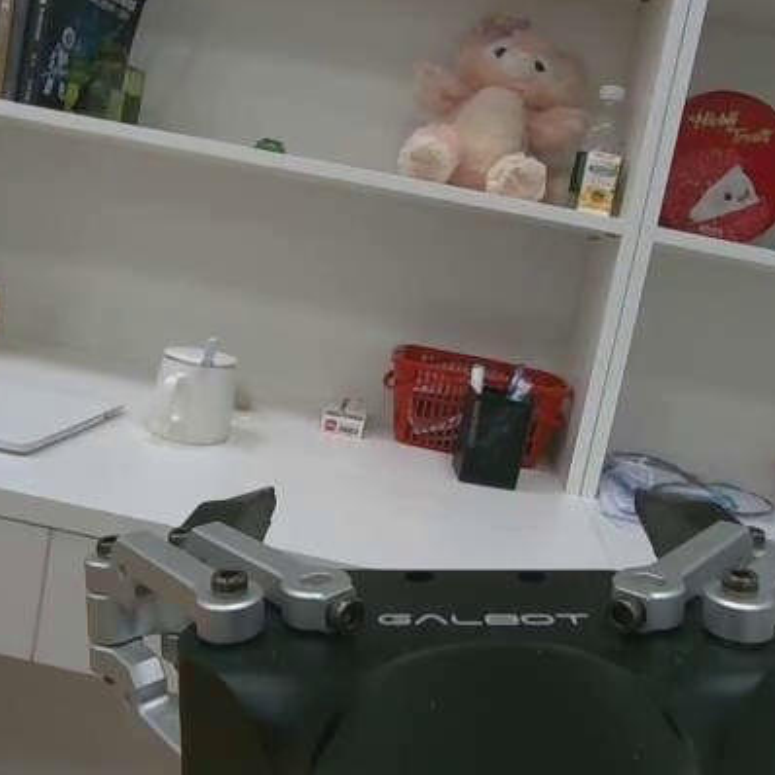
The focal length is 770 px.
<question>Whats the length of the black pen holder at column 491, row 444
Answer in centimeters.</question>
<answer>Around 11 centimeters, longest side.</answer>
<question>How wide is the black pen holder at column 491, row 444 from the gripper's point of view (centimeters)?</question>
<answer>About 8 centimeters, judging by the image.</answer>
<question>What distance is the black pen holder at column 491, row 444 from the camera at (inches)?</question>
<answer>Around 36 inches.</answer>
